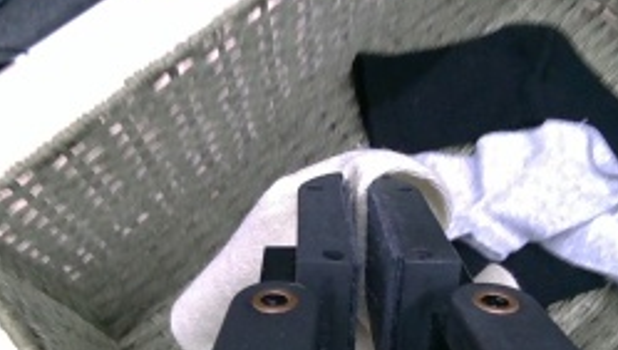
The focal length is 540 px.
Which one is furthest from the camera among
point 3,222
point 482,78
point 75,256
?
point 482,78

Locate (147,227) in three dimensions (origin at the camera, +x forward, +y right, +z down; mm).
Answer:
(306, -92, 30)

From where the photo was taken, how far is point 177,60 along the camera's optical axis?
0.240 metres

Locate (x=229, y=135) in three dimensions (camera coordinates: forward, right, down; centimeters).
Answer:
(30.7, -4.4, -2.2)

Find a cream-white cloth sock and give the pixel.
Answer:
[227, 284]

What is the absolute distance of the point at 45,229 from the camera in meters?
0.246

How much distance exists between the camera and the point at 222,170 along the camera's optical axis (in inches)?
12.81

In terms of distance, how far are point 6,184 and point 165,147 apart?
0.252 feet

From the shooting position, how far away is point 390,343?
0.286 ft

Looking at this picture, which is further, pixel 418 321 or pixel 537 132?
pixel 537 132

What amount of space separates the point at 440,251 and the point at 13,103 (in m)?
0.369

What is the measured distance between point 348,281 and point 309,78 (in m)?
0.252

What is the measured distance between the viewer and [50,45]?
392 mm

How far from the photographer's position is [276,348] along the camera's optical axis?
2.55 inches

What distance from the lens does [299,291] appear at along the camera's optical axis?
0.253 feet

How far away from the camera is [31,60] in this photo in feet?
1.271

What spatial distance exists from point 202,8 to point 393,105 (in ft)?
0.529

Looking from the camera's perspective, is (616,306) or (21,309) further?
(616,306)
